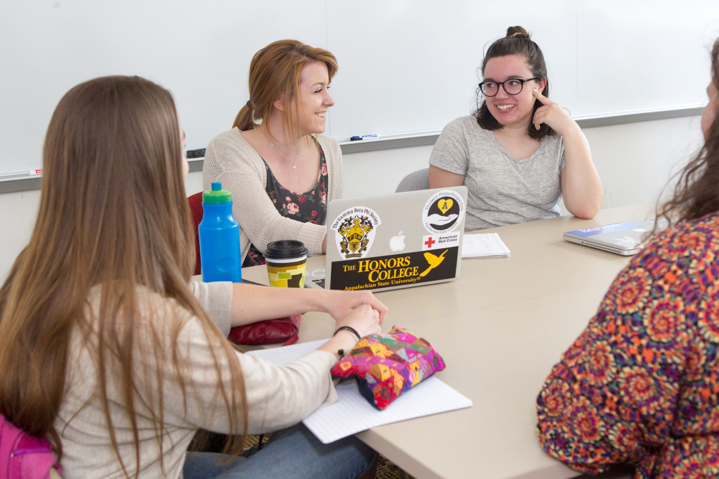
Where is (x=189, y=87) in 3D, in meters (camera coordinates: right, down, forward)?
(-0.72, -0.64, 2.50)

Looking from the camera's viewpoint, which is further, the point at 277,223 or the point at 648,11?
the point at 648,11

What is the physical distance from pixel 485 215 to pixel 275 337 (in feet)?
3.80

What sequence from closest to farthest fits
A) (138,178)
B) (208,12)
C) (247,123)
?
(138,178)
(247,123)
(208,12)

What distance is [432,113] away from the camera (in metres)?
3.15

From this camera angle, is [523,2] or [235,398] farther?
[523,2]

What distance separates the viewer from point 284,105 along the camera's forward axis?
6.18ft

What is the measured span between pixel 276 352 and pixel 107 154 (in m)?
0.46

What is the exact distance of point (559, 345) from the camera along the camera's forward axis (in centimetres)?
106

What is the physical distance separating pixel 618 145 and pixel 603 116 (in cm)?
27

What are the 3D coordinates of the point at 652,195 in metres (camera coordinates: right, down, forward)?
(2.02, -0.30, 4.10)

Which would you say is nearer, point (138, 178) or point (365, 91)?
point (138, 178)

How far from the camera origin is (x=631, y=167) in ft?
13.0

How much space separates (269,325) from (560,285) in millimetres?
676

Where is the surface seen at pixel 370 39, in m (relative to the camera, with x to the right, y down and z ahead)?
(0.05, -0.97, 2.88)

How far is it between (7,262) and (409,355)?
1999mm

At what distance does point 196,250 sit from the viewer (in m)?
1.62

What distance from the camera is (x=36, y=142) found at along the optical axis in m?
2.27

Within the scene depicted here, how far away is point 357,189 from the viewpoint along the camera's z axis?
10.0 feet

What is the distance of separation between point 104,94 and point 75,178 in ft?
0.38

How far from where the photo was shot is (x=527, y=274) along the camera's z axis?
1435 millimetres

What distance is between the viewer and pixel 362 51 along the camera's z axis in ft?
9.43

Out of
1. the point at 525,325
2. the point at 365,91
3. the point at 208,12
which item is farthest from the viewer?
the point at 365,91
